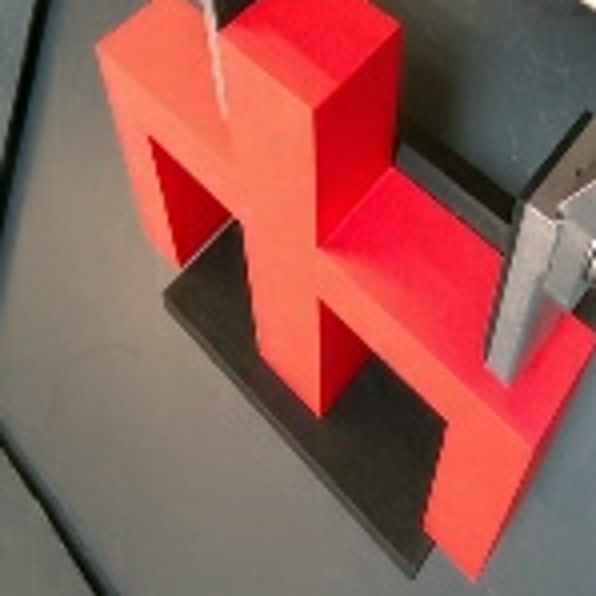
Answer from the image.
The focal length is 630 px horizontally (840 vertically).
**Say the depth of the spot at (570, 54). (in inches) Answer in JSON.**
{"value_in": 7.4}

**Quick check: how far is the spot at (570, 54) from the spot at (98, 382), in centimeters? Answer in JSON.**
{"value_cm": 24.5}

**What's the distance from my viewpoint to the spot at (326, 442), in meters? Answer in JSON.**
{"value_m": 0.207}

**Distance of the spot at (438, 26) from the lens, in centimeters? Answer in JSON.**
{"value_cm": 21.2}

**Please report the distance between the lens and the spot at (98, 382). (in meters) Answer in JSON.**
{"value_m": 0.322}

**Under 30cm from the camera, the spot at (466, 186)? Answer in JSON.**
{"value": true}

